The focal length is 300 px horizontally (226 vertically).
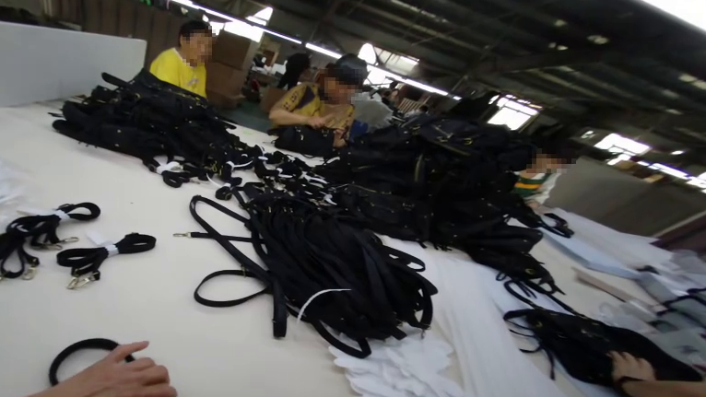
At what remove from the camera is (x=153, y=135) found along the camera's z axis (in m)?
0.850

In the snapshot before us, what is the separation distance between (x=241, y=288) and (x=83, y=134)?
0.793 m

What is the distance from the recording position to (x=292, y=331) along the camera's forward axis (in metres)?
0.469

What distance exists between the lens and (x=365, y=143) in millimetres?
1223

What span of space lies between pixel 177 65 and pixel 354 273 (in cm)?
177.1

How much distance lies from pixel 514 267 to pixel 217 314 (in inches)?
41.95

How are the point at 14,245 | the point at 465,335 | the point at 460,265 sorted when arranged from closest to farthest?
the point at 14,245 < the point at 465,335 < the point at 460,265

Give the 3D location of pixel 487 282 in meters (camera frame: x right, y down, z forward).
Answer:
(0.378, 0.342, 1.015)

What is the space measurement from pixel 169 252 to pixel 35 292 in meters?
0.237

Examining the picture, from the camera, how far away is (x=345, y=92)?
169.7 centimetres

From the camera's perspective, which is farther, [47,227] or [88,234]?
[88,234]

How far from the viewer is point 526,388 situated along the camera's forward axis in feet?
1.977

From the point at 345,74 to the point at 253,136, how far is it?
1.809ft

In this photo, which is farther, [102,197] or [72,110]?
[72,110]

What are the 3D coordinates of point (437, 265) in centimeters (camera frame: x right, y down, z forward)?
(23.6, 26.8, 97.2)

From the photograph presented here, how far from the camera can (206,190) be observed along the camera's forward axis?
81.1 centimetres

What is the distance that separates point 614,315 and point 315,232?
1181 millimetres

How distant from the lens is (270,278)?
1.809ft

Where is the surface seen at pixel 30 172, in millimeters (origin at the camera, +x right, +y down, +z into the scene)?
(-697, -94, 488)

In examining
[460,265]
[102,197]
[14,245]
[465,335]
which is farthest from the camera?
[460,265]

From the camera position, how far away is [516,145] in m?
1.175

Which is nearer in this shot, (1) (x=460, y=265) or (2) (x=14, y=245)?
(2) (x=14, y=245)

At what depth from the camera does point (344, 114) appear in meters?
1.830
